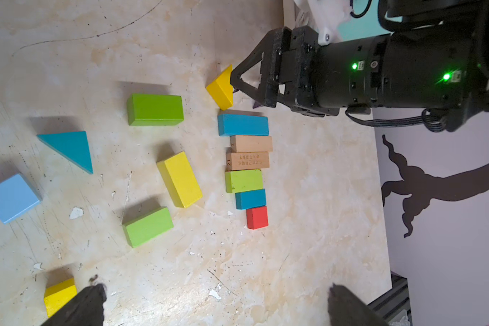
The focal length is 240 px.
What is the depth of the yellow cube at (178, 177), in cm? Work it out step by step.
Physical size ≈ 5.8 cm
Opposite edges: (170, 158), (190, 204)
Apparent size = √((190 − 170)² + (204 − 158)²) = 50 px
Depth = focal length × physical size / apparent size = 240 × 5.8 / 50 = 27.8 cm
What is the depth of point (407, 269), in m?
0.629
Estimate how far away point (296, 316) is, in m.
0.410
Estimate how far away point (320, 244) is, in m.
0.460
